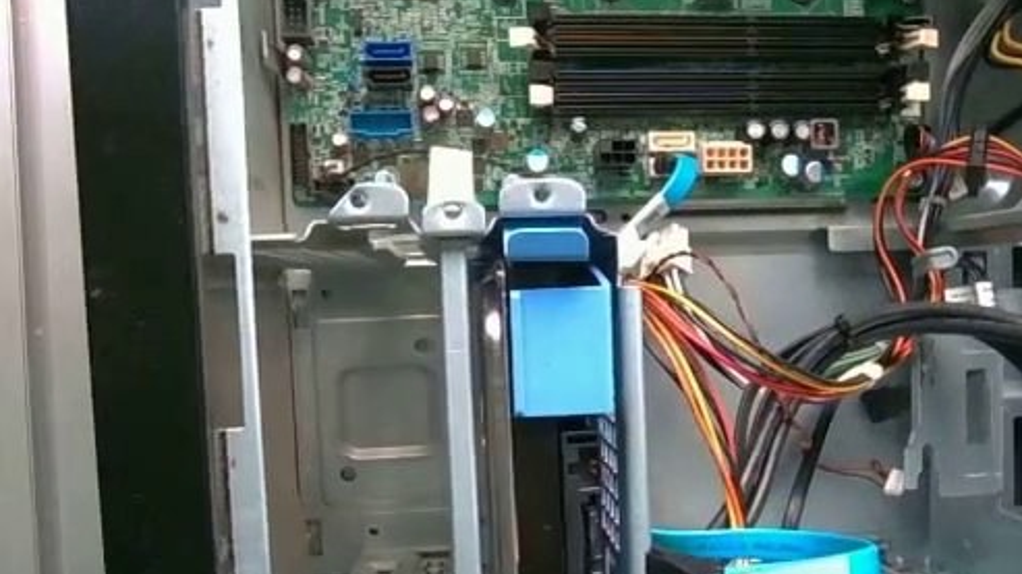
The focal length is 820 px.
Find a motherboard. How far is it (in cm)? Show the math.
Position in the image: (548, 1)
Edges: (280, 17), (917, 17)
Apparent span = 917 − 280 = 637 px
Real span ≈ 24.4 cm
Distance from the camera = focal length × real span ÷ apparent span = 820 × 24.4 ÷ 637 = 31.4 cm
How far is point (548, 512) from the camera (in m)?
0.175
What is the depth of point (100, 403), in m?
0.143
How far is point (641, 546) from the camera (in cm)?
17.9
